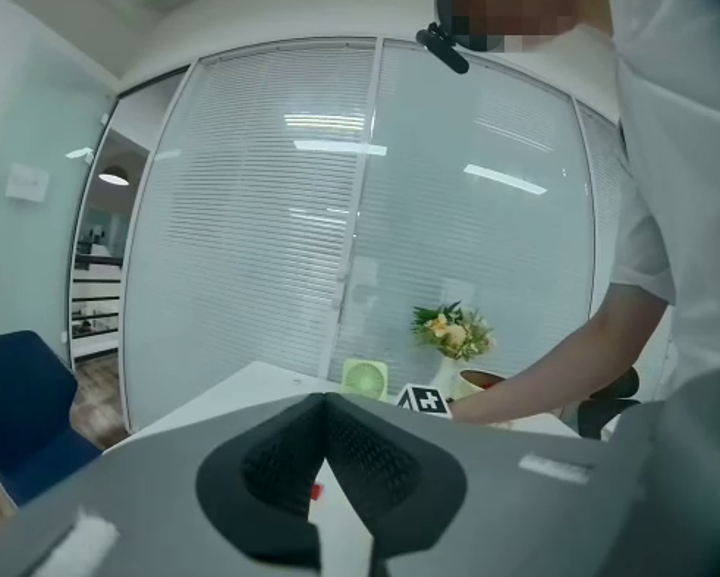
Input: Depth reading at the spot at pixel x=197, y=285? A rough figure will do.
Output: 76cm
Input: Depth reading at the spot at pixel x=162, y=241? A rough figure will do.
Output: 76cm
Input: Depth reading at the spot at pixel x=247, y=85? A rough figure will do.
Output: 75cm
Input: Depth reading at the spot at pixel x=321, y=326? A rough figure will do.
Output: 76cm
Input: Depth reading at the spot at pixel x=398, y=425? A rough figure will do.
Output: 8cm
